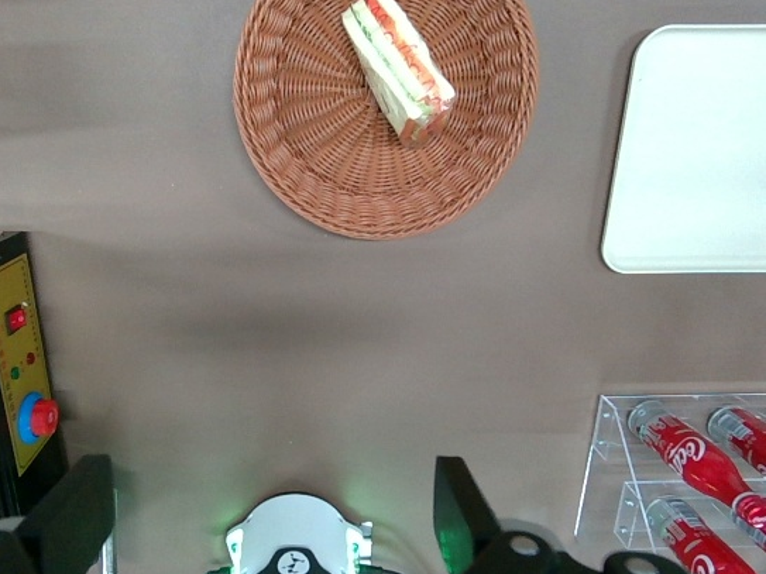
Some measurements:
- Which direction, right or left, gets the cream tray seen at <696, 155> over to the sandwich?
A) left
B) right
- A) left
- In terms of width, is the sandwich smaller than 10 centimeters?
A) No
B) Yes
- B) Yes
- The red button is where the sandwich has to end up. Which way does it move, left or right?
A) left
B) right
- A) left
- Taking the red button as reference, does the round reddish-brown basket seen at <302, 129> lie to the right or left of it in the picture?
A) left
B) right
- B) right
